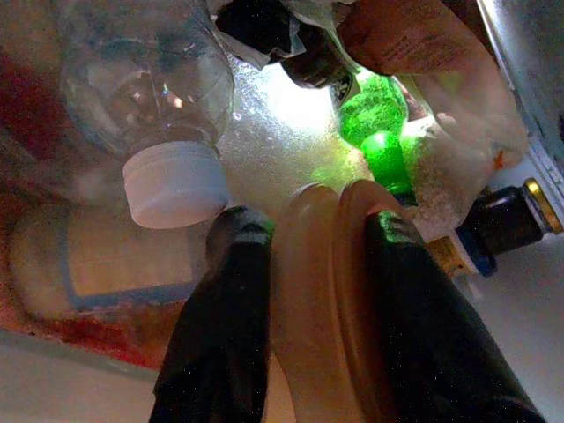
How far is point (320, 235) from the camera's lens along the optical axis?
8.5cm

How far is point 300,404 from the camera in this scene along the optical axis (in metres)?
0.07

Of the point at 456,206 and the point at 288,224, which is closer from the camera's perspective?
the point at 288,224

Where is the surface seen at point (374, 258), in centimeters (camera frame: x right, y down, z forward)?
(1.9, 1.0, 7.7)

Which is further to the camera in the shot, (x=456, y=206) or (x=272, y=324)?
(x=456, y=206)

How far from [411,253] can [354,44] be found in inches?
7.77

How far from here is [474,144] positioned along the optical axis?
0.30 metres

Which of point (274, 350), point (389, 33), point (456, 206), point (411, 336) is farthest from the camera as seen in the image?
point (456, 206)

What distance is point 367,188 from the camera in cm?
10.1

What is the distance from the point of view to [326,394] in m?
0.07

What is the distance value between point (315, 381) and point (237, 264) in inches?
1.12

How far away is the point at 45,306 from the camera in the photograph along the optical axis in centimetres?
19.9

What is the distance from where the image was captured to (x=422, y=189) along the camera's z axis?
11.78 inches

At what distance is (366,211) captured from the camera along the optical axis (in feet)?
0.31

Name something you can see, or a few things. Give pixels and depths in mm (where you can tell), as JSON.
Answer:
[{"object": "clear bottle", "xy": [144, 79]}, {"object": "tan lidded tub", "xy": [327, 291], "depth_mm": 75}]

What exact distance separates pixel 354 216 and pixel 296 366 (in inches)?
1.47

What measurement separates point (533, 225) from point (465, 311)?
15.15 inches

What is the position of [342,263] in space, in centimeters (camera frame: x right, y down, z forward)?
(1.2, 1.1, 7.7)
